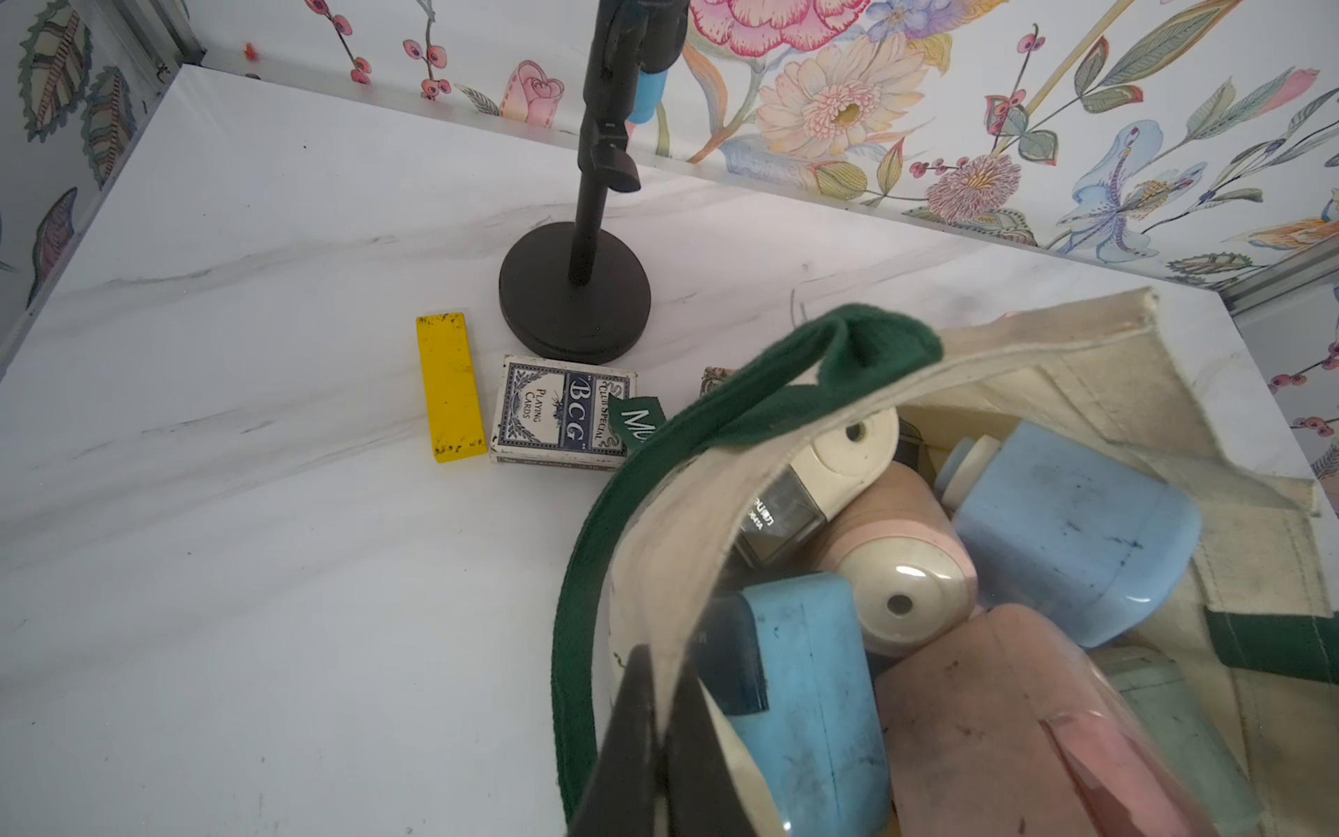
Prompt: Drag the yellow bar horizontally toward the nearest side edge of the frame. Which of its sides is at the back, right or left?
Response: Right

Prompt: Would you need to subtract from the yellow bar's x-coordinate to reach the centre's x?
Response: No

